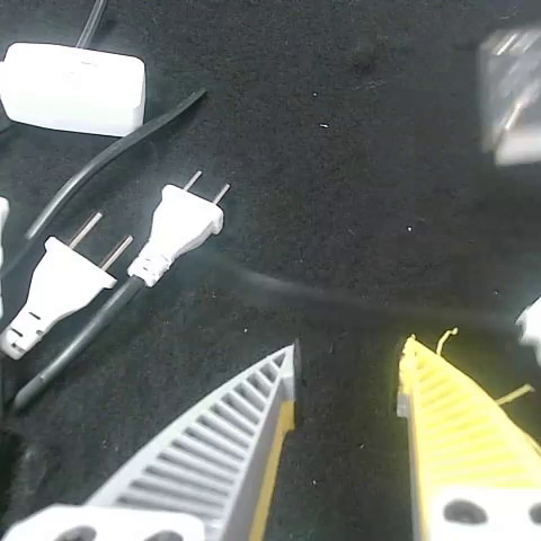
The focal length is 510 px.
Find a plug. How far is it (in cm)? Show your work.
Location: (186, 219)
Edges: (152, 219), (203, 241)
Apparent span = √((203 − 152)² + (241 − 219)²) = 56 px
Real span ≈ 2.1 cm
Depth = focal length × real span ÷ apparent span = 510 × 2.1 ÷ 56 = 19.1 cm
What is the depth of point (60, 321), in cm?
17.8
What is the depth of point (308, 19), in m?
0.281
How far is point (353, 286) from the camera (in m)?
0.210
